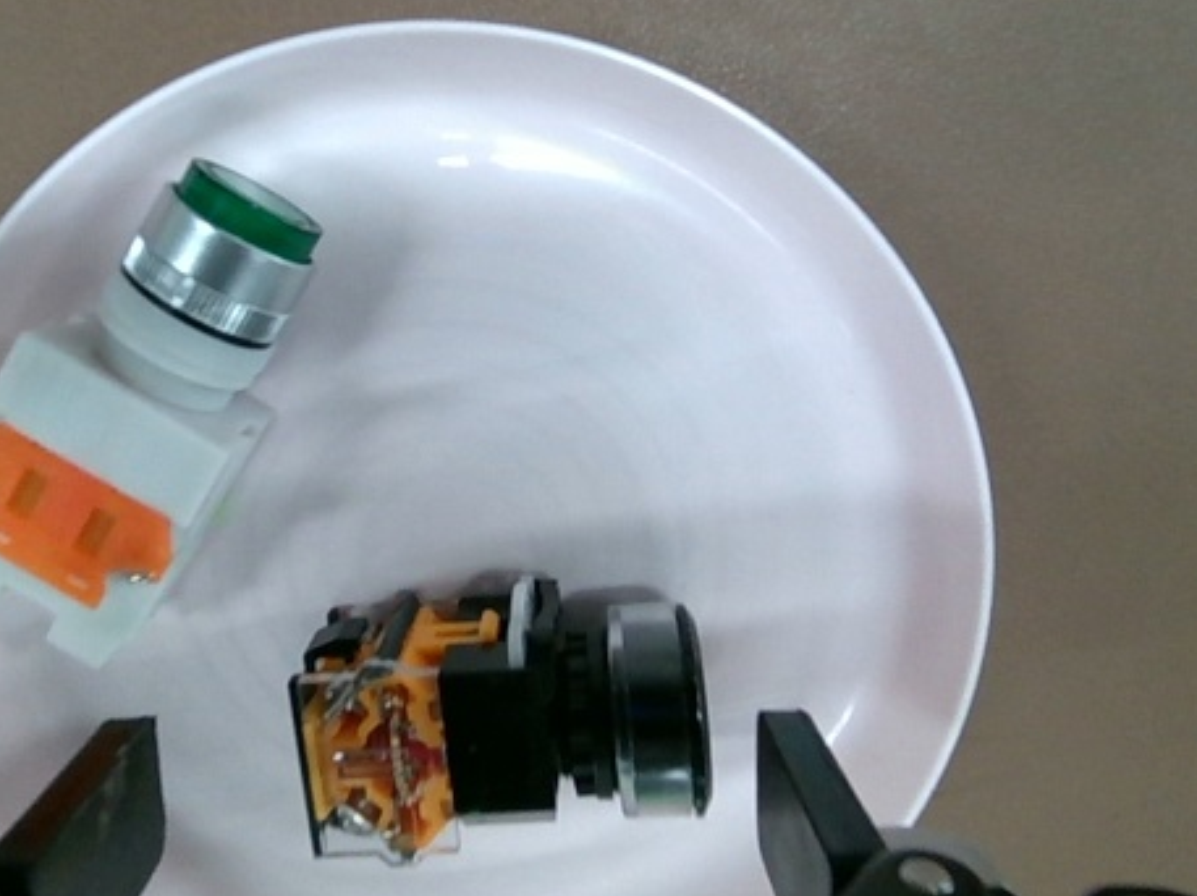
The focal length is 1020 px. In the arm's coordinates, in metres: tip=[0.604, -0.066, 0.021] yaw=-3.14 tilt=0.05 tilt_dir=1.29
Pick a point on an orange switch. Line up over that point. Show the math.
Orange switch: pixel (496, 716)
Where the gripper would land: (457, 731)
Error right in the picture ≈ 0.007 m
Error up in the picture ≈ 0.003 m
Picture right, in the arm's axes = (cos(yaw), sin(yaw)) = (cos(-3.14), sin(-3.14)) = (-1.000, -0.002)
Picture up, in the arm's axes = (-sin(yaw), cos(yaw)) = (0.002, -1.000)
Move = error right * picture right + error up * picture up = 0.007 * (-1.000, -0.002) + 0.003 * (0.002, -1.000) = (-0.007, -0.003) m
Goal = tip + move = (0.604, -0.066) + (-0.007, -0.003) = (0.597, -0.069) m
Distance to move = sqrt((-0.007)^2 + (-0.003)^2) = 0.008 m
Lined up before the move (within 0.02 m)? 0.008 < 0.02, so yes
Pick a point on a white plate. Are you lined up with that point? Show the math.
White plate: pixel (781, 336)
Where the gripper would land: (457, 731)
Error right in the picture ≈ 0.056 m
Error up in the picture ≈ 0.061 m
Picture right, in the arm's axes = (cos(yaw), sin(yaw)) = (cos(-3.14), sin(-3.14)) = (-1.000, -0.002)
Picture up, in the arm's axes = (-sin(yaw), cos(yaw)) = (0.002, -1.000)
Move = error right * picture right + error up * picture up = 0.056 * (-1.000, -0.002) + 0.061 * (0.002, -1.000) = (-0.056, -0.061) m
Goal = tip + move = (0.604, -0.066) + (-0.056, -0.061) = (0.548, -0.127) m
Distance to move = sqrt((-0.056)^2 + (-0.061)^2) = 0.083 m
Lined up (within 0.02 m)? 0.083 >= 0.02, so no
